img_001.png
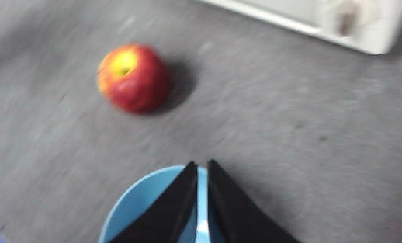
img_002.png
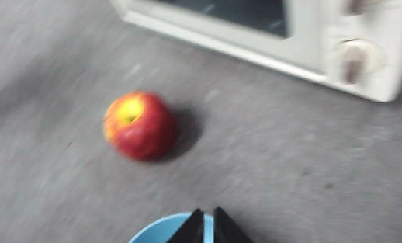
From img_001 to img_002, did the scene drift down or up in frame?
Down.
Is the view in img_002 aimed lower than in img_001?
No.
